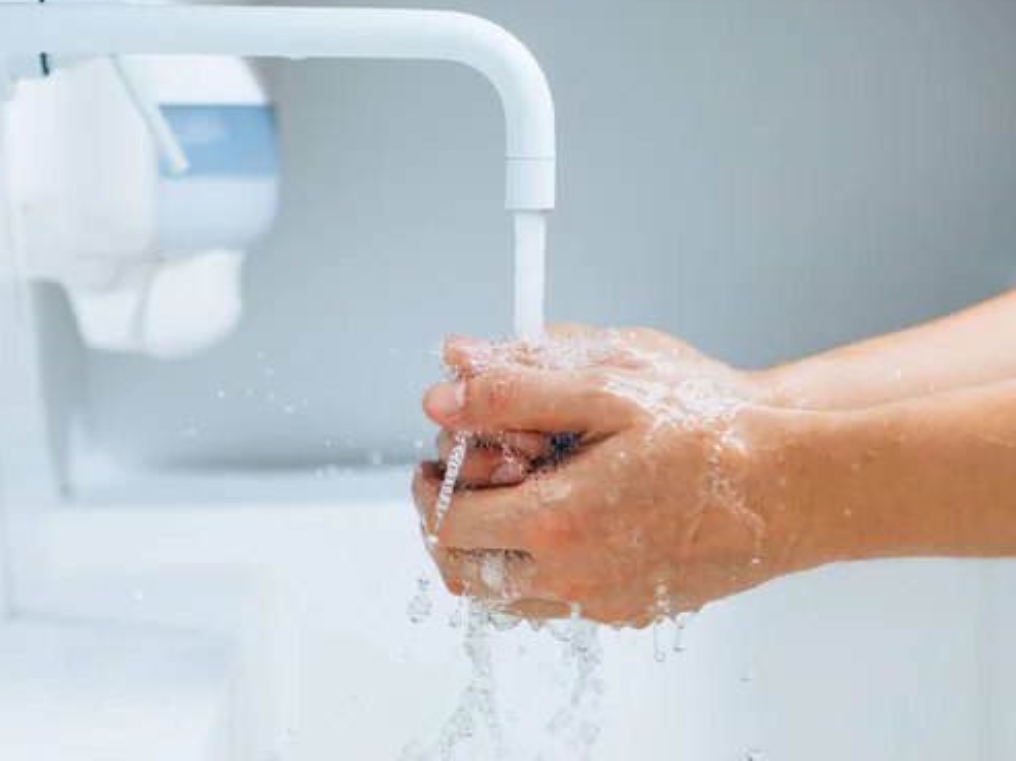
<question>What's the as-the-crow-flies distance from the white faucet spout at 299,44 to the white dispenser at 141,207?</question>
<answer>32.9 cm</answer>
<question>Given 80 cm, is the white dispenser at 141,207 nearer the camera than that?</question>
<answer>No</answer>
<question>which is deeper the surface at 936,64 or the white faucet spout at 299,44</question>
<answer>The surface at 936,64</answer>
